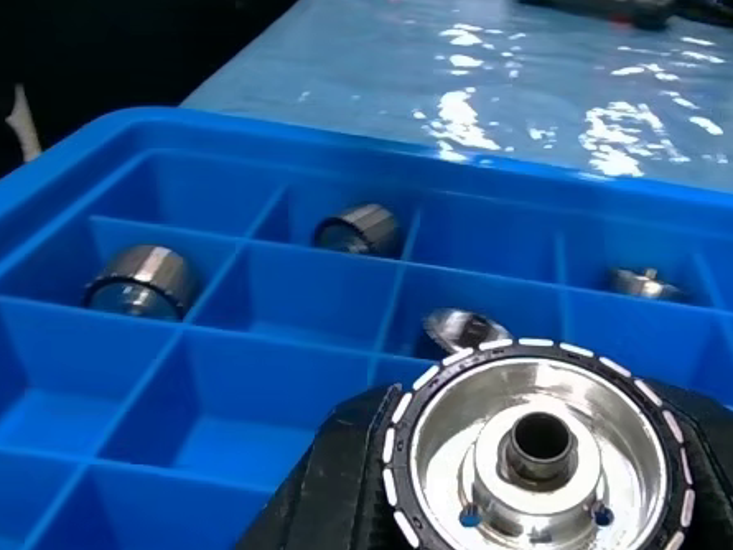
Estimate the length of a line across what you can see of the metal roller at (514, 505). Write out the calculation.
True size ≈ 3.3 cm
Edge pixels: (402, 535), (686, 460)
Size in pixels = √((686 - 402)² + (535 - 460)²) = 294 px
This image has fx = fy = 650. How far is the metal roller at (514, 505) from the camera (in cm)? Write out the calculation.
Distance = focal length × true size / size in pixels = 650 × 3.3 / 294 = 7.3 cm
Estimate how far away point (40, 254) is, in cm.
19.3
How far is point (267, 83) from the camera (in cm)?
46.9
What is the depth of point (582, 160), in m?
0.415
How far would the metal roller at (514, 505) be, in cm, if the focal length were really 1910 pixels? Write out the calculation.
Distance = focal length × true size / size in pixels = 1910 × 3.3 / 294 = 21.4 cm
